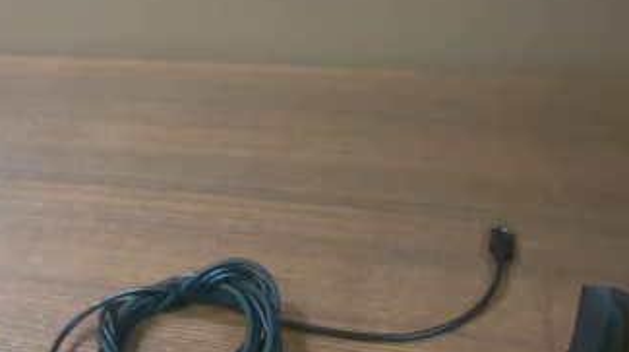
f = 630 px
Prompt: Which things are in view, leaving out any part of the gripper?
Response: A dark cable with a connector, a wood-grained surface and a plain wall

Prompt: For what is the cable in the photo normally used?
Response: Carrying power or data between devices

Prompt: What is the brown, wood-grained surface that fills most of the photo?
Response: It appears to be a wooden tabletop.

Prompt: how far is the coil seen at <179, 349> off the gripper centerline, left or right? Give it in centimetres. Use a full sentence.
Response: The TCP must translate sideways to align with the coil seen at <179, 349>, by 5.5 cm left.

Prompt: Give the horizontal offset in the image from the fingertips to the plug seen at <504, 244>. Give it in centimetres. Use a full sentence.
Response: Lining my fingers up with the plug seen at <504, 244> takes a sideways move of 13.1 cm right.

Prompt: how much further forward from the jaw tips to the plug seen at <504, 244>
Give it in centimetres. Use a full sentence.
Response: Along where the gripper points, the separation between its tips and the plug seen at <504, 244> is 23.3 cm.

